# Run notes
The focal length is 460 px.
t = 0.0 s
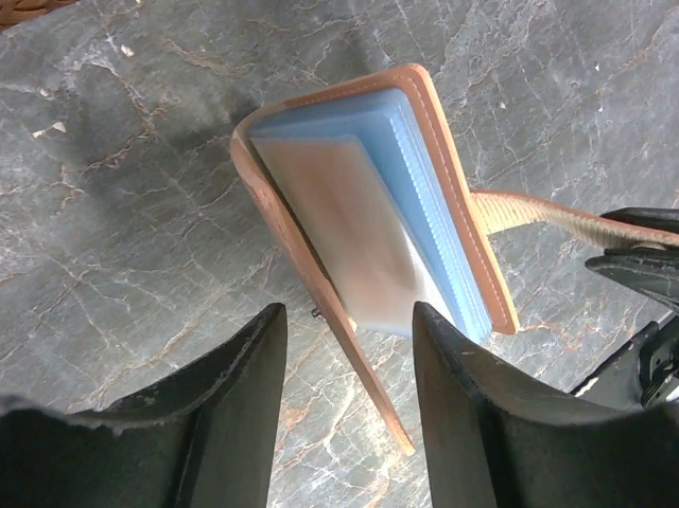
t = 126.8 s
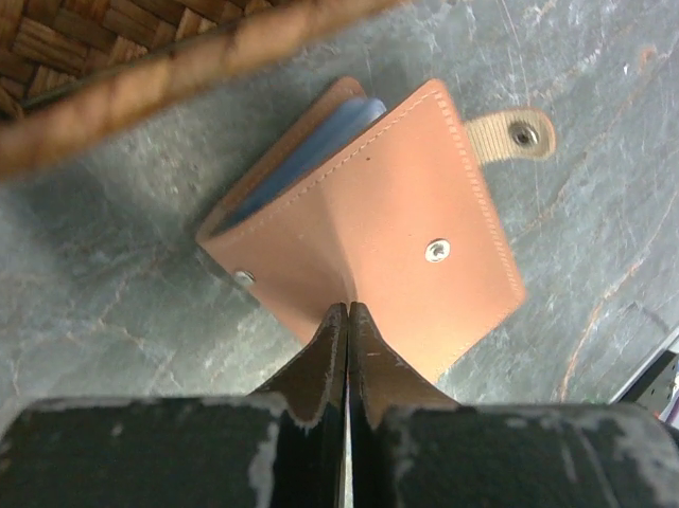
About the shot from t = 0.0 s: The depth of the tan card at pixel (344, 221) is 14 cm.
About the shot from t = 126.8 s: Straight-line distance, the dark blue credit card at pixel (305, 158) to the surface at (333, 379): 7 cm.
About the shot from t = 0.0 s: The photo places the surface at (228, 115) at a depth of 16 cm.
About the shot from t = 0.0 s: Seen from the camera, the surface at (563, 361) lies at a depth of 31 cm.
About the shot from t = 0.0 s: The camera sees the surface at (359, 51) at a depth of 18 cm.
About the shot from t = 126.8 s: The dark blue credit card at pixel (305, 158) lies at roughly 14 cm from the camera.
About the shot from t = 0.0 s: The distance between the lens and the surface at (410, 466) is 27 cm.
